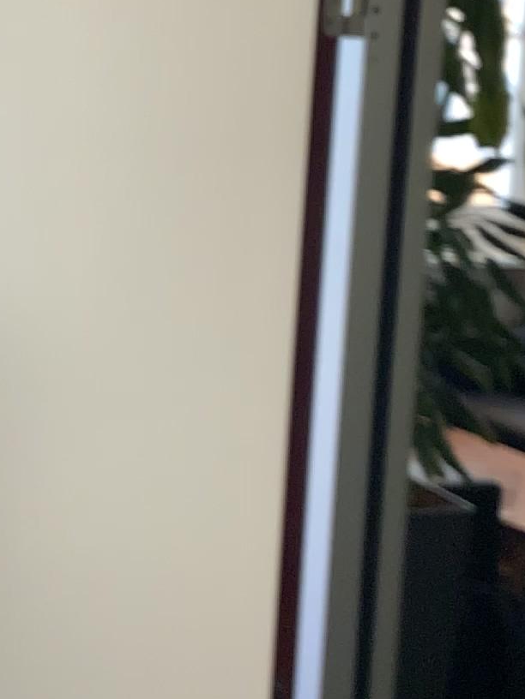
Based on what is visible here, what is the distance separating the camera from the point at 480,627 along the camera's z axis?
2.84 m

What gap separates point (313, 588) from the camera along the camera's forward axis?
5.06ft

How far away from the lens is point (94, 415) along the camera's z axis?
162 centimetres

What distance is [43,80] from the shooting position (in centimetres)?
163

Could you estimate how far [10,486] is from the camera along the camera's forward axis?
172cm

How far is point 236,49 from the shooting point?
4.77 ft

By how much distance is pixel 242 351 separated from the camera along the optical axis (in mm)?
1485

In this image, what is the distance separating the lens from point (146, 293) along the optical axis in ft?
5.11
